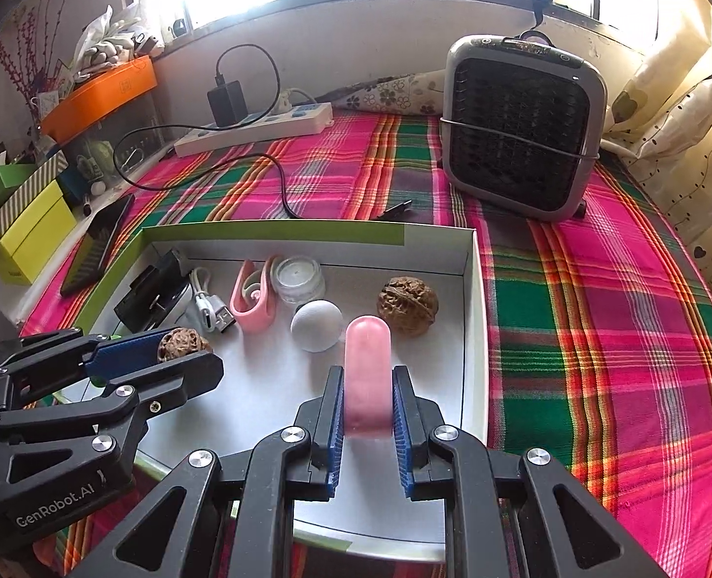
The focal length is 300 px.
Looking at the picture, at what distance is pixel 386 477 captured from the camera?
0.353 ft

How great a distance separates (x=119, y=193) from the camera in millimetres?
386

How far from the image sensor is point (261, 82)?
0.418 metres

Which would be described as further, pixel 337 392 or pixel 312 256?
pixel 312 256

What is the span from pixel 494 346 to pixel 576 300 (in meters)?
0.070

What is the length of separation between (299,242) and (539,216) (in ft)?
0.570

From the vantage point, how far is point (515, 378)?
0.423 ft

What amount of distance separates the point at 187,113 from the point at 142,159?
0.128m

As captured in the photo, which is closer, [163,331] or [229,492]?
[229,492]

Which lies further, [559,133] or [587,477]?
[559,133]

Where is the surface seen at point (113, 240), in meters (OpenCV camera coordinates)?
(-0.271, -0.056, 0.255)

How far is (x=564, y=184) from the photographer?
0.535 feet

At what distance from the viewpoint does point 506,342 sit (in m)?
0.142

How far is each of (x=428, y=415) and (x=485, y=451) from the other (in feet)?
0.079

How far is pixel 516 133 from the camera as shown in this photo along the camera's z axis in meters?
0.163

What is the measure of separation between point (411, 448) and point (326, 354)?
3.26 inches

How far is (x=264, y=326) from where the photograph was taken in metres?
0.160

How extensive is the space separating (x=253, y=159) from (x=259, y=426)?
12.06 inches

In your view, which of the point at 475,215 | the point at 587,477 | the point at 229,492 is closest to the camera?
the point at 229,492

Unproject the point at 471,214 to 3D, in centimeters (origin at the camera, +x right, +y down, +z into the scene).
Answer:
(8.7, -5.7, 21.4)

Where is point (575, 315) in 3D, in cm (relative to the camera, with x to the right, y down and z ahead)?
(13.0, 1.5, 14.6)

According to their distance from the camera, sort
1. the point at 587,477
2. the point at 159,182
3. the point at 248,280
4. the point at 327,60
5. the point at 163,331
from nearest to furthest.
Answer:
the point at 587,477 → the point at 163,331 → the point at 248,280 → the point at 159,182 → the point at 327,60

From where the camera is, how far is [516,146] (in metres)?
0.170
